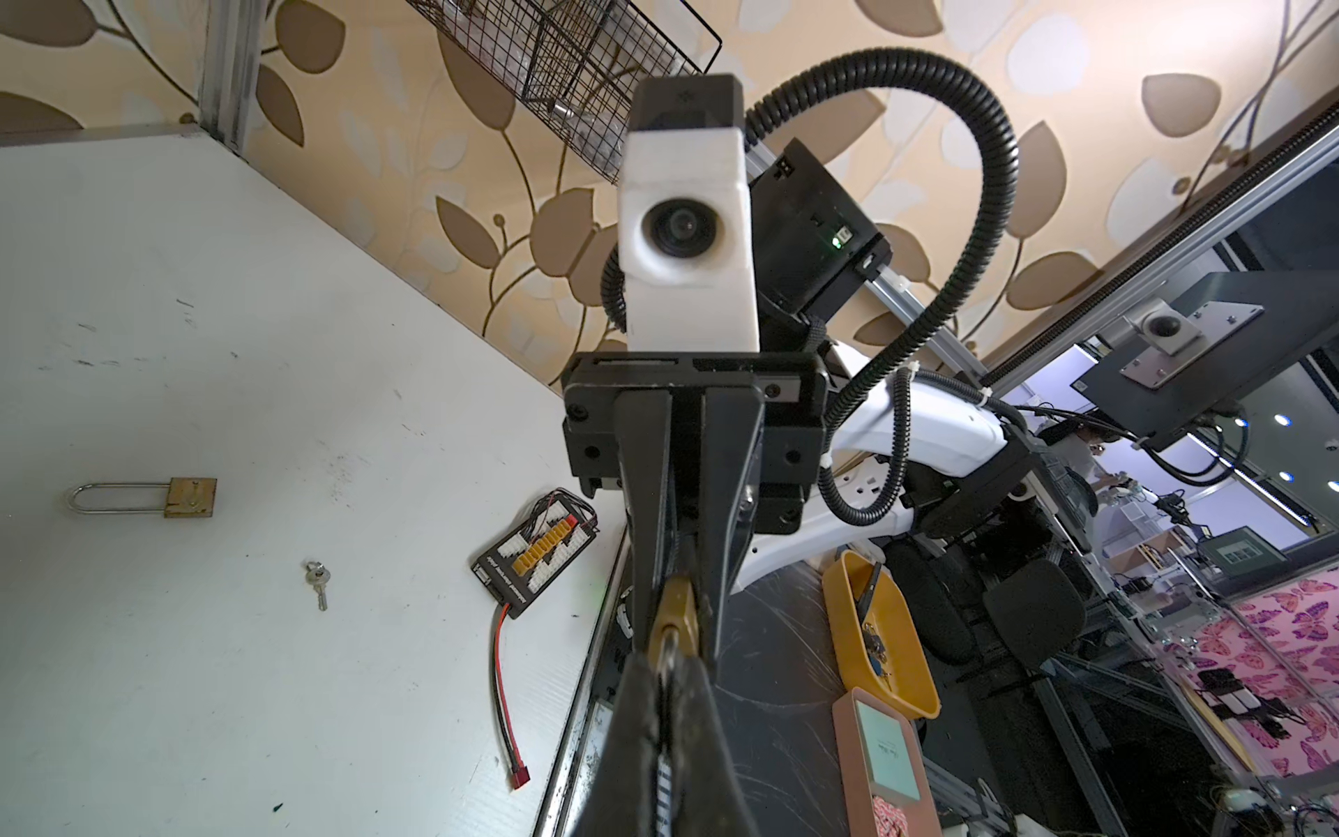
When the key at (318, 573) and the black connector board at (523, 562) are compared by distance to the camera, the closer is the key.
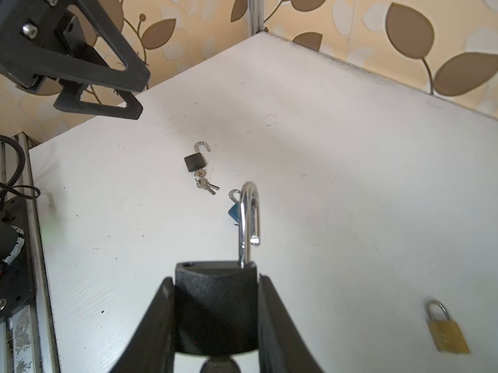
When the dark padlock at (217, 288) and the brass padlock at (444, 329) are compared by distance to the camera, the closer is the dark padlock.
